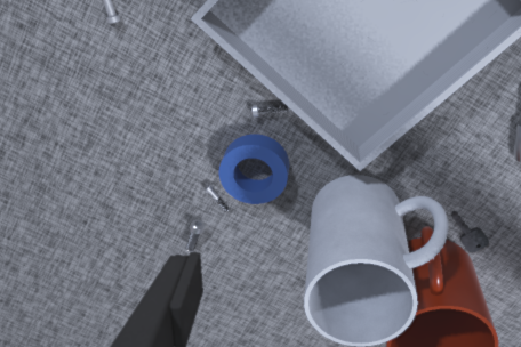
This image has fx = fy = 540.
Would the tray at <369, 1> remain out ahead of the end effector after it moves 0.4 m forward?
no
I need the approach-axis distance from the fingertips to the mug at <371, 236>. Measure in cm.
Around 21.2 cm forward.
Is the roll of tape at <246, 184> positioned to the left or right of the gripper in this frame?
Left, that's it.
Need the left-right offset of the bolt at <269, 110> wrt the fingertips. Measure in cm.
Maybe 6.9 cm left.
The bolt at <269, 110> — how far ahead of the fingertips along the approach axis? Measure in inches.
It's 11.4 in.
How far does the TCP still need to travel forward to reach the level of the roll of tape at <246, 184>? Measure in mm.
Something like 285 mm.
